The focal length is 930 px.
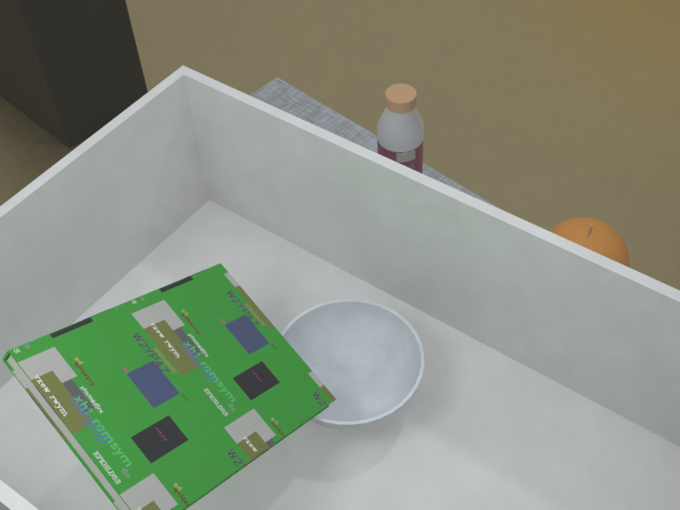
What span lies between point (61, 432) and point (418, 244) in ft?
1.151

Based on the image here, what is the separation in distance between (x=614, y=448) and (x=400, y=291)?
0.786ft

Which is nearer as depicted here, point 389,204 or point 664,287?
point 664,287

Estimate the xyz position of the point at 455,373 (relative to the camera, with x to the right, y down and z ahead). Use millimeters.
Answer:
(104, 107, 841)

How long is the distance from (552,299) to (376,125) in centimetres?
137.5

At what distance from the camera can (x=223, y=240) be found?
3.148 ft

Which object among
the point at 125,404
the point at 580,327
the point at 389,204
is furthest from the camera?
the point at 389,204

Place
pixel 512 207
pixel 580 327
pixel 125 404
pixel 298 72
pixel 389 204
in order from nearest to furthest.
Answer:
pixel 125 404
pixel 580 327
pixel 389 204
pixel 512 207
pixel 298 72

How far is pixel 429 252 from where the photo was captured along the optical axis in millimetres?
820

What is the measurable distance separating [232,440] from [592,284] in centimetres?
29.8

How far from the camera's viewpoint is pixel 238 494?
0.771 m

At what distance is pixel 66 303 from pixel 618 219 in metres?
1.296

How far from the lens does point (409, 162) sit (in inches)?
36.80

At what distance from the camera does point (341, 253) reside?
2.985 ft

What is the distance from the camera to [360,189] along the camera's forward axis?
32.36 inches

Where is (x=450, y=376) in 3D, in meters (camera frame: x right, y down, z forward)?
(0.099, 0.109, 0.840)

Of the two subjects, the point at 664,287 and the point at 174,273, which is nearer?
the point at 664,287

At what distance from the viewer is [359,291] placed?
90.9cm

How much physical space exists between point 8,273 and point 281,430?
0.910 ft

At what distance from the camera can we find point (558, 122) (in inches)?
81.69

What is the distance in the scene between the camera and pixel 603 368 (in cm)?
77.8

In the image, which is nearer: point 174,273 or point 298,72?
point 174,273

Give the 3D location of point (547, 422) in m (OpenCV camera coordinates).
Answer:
(0.179, 0.145, 0.804)
